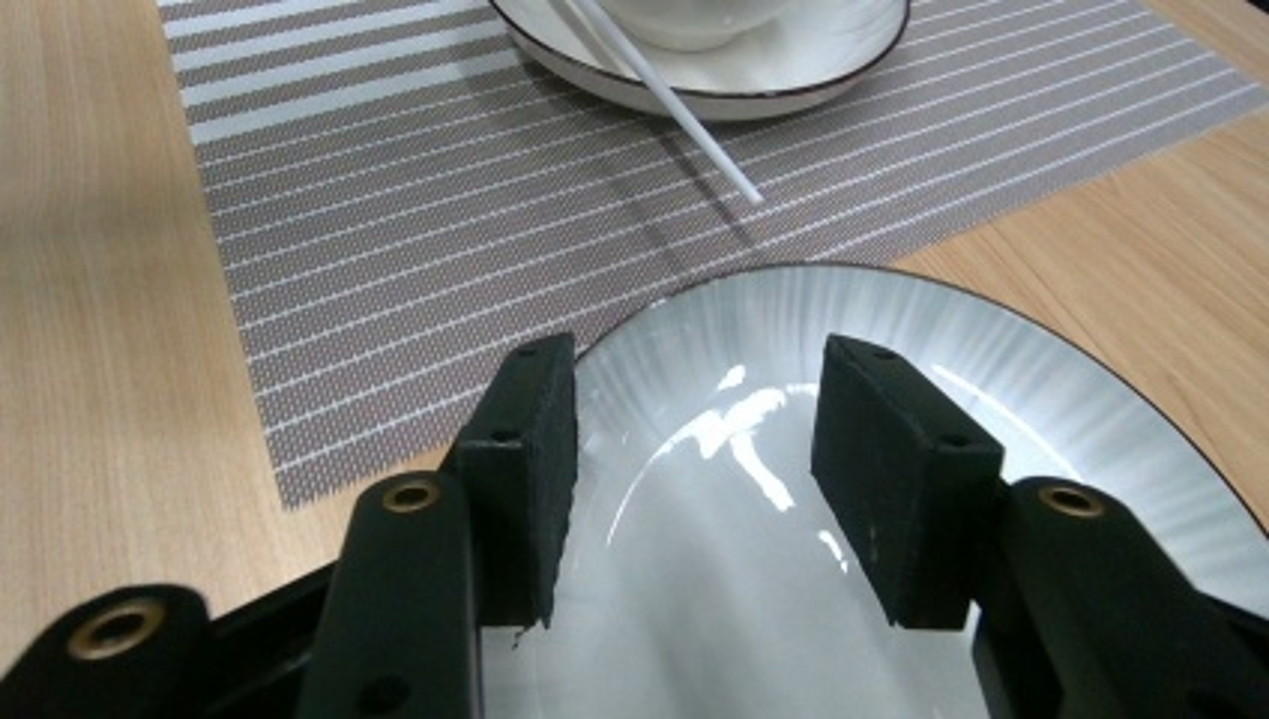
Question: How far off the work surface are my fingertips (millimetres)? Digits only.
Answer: 77

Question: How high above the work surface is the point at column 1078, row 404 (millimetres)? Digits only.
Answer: 33

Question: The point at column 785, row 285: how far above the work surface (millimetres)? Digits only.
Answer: 38

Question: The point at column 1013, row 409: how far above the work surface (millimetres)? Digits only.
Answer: 24

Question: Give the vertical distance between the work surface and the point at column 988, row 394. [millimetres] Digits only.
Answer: 24

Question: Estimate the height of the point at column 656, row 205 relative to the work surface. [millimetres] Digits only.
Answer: 0

